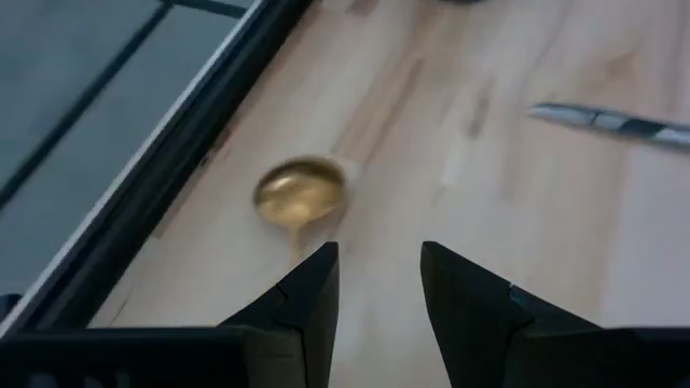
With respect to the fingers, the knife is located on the right.
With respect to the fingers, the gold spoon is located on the left.
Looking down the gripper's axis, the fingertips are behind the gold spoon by 3.0 inches.
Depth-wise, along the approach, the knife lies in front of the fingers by 3.8 inches.
